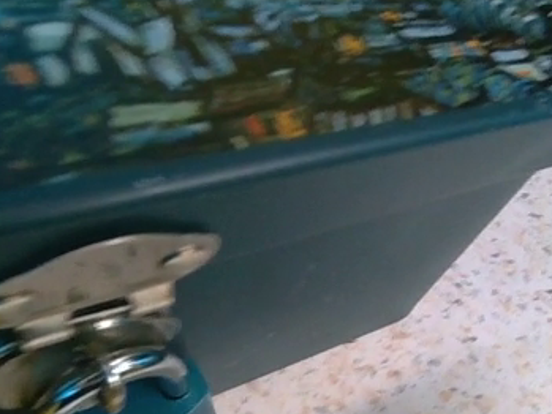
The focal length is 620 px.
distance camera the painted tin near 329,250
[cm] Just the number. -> 8.8
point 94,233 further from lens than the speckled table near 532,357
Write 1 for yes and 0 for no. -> 0
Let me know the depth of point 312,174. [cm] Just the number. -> 6.2
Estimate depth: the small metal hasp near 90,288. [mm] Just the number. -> 61
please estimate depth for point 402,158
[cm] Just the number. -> 6.8
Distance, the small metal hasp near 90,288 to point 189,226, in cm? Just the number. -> 1.1
